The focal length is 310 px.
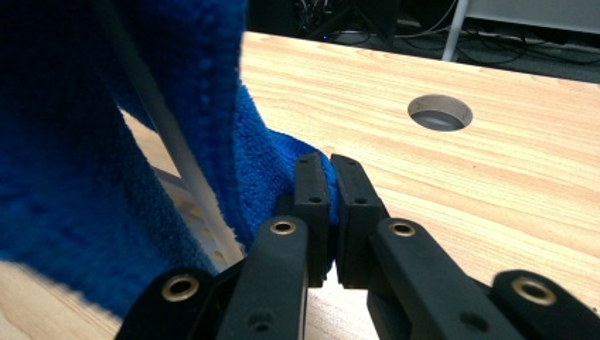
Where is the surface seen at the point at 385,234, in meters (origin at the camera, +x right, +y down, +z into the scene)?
(0.019, 0.014, 0.068)

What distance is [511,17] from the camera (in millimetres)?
1169

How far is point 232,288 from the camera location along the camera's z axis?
6.4 centimetres

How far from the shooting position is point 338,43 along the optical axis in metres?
1.683

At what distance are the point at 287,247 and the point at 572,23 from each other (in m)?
1.509

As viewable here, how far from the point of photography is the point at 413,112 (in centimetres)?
26.3

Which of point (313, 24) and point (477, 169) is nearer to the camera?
point (477, 169)

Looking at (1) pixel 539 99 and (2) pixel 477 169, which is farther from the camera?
(1) pixel 539 99

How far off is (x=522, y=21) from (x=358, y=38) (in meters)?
0.773

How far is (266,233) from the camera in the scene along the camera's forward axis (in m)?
0.069

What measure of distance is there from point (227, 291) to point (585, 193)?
0.226m

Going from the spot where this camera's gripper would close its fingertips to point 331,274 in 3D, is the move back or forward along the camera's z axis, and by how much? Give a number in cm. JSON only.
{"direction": "forward", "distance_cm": 5.2}

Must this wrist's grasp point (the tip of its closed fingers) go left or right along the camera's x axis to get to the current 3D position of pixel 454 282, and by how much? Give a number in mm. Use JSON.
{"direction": "right", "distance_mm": 19}

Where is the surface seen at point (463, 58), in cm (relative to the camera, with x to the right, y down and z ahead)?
(78.7, -53.2, 146.7)

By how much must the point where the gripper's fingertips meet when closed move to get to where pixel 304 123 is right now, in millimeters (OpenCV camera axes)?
(-4, -45, 144)

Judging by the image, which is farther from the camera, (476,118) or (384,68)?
(384,68)

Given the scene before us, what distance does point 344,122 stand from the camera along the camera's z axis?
0.829ft

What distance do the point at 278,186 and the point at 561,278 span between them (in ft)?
0.514

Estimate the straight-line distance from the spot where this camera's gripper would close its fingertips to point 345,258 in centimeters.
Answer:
3.6

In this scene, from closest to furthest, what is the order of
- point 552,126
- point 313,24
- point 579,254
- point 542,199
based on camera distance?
point 579,254, point 542,199, point 552,126, point 313,24

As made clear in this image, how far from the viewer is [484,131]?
23.2 cm

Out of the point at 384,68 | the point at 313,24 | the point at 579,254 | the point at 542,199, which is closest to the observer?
the point at 579,254

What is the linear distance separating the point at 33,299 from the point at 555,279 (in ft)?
0.911

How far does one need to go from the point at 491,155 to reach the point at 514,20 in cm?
130.5

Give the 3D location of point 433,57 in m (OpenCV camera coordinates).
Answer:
(0.659, -0.551, 1.503)

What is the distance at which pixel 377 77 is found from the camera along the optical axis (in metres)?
0.296

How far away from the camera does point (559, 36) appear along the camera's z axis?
1.435m
